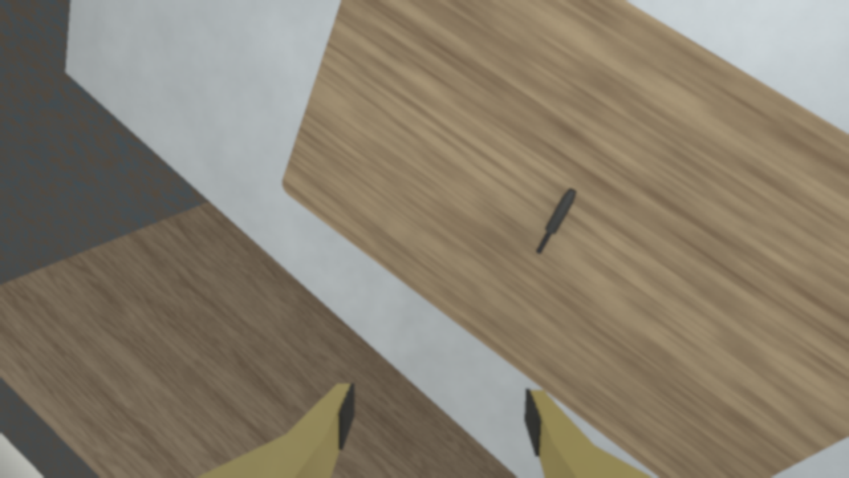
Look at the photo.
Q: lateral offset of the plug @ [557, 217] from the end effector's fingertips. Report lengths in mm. 70 millimetres right, more or less.
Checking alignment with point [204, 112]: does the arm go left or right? I'm going with left.
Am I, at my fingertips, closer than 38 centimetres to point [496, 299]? Yes.
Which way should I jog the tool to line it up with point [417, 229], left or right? That's left.
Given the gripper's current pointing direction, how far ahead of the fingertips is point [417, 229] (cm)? That'd be 18.7 centimetres.
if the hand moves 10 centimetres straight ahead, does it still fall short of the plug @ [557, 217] Yes.
